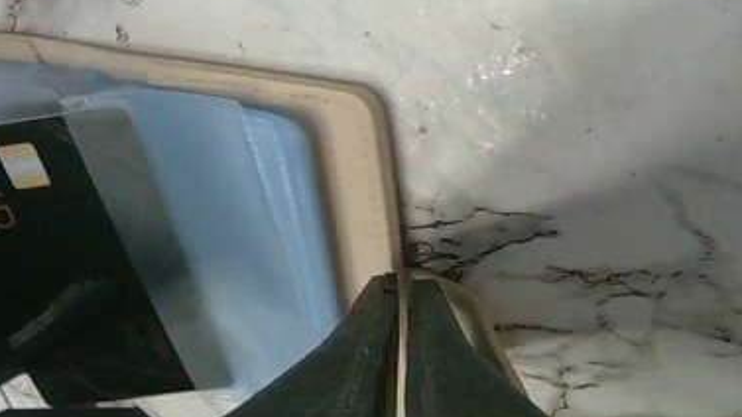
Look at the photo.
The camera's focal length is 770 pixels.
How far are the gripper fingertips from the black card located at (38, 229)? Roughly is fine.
0.10 m.
